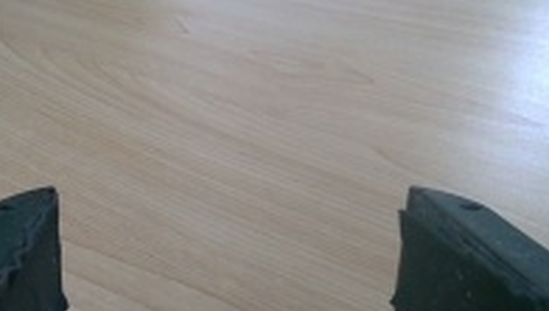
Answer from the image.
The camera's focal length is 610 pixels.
(1) What depth does the camera see point <93, 267> at, in metres?
Solution: 0.191 m
(2) What depth does the camera see point <306, 26> at, in metres?
Solution: 0.335 m
(3) What depth does the camera see point <29, 161> at, in metres?
Solution: 0.230 m
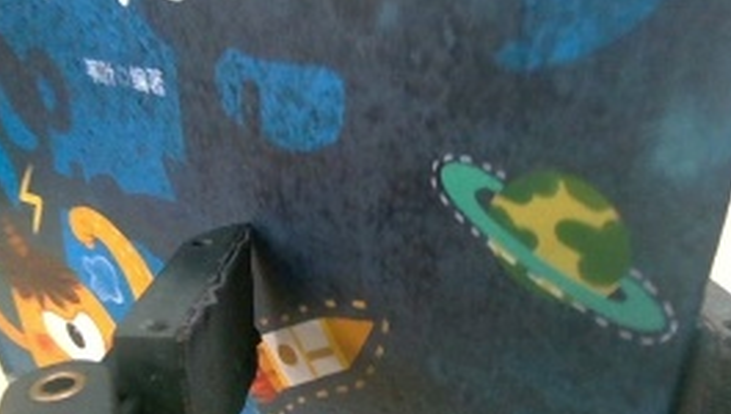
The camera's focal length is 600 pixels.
(4) What depth does the camera see point <302, 274> at, in metres?
Solution: 0.086 m
(5) What depth does the camera see point <313, 23> at, in metres?
Solution: 0.071 m
(6) What depth does the camera see point <442, 70> at, in metres?
Solution: 0.063 m
